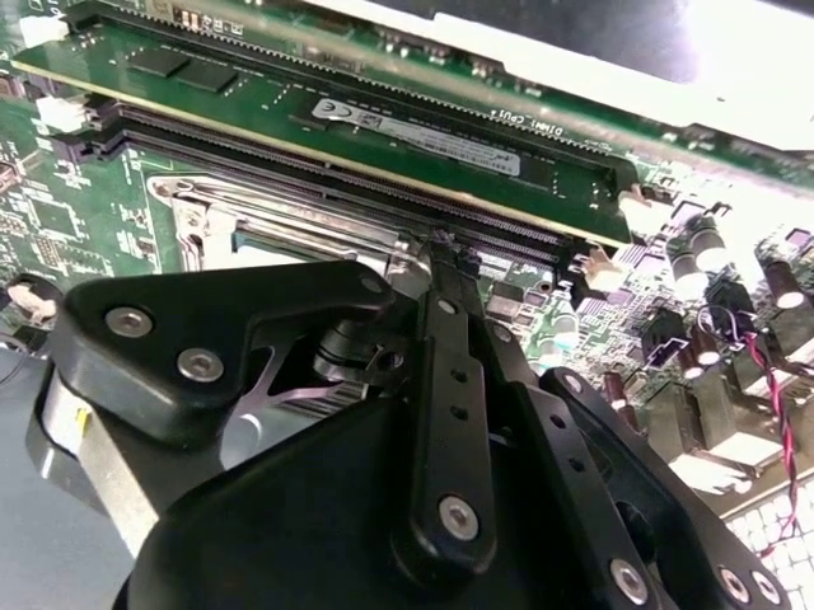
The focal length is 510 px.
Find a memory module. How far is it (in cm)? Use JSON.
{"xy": [420, 141], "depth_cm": 11.2}
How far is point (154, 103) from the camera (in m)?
0.102
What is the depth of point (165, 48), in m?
0.116
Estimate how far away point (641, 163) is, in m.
0.125
